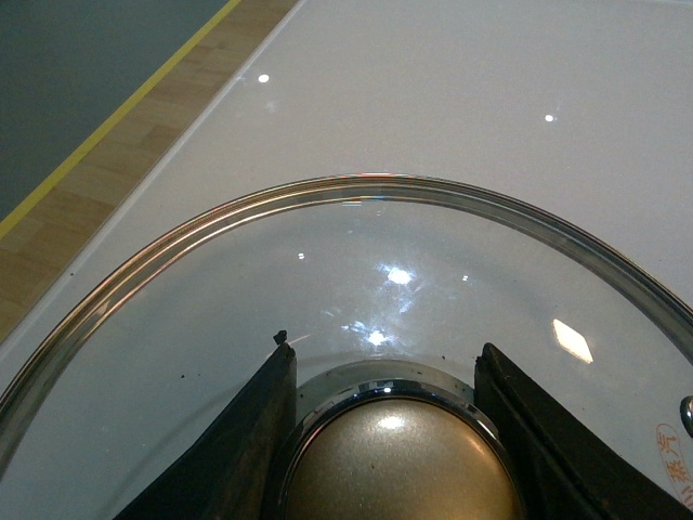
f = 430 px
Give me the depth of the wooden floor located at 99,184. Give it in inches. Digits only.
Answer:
53.6
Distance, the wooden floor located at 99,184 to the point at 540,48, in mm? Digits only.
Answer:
1385
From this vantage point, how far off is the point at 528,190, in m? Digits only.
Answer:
0.260
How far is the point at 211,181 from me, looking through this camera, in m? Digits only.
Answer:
0.276
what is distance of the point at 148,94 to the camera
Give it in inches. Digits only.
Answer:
64.9
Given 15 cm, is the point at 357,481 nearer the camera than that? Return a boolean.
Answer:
true
